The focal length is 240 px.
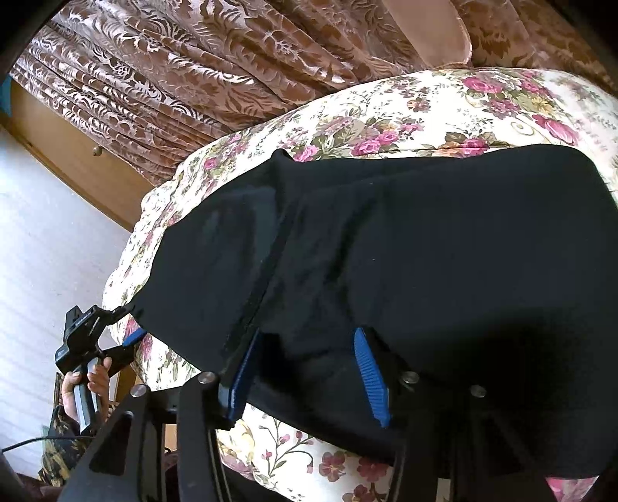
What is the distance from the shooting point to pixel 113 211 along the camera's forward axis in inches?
50.68

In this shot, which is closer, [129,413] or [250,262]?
[129,413]

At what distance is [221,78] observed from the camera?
0.375m

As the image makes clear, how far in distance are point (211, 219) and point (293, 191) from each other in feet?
0.444

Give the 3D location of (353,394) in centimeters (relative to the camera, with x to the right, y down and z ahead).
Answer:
(2.5, 7.0, 11.7)

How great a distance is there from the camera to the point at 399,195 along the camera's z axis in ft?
0.473

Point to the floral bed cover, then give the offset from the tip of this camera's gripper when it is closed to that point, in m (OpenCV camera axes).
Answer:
(386, 116), offset (0.104, -0.238, 0.126)

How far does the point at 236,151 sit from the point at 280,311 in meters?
0.447

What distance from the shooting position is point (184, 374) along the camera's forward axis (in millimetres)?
219

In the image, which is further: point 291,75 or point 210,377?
point 291,75

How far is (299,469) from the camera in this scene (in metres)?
0.113

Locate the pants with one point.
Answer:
(406, 247)

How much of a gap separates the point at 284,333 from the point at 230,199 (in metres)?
0.191

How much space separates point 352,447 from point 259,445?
7.3 cm

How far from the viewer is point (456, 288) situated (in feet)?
0.351

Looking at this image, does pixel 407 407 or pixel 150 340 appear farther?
pixel 150 340

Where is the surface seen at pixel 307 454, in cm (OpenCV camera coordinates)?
(0.0, 11.8, 11.7)

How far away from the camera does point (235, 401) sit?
72mm

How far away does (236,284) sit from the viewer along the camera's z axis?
207mm
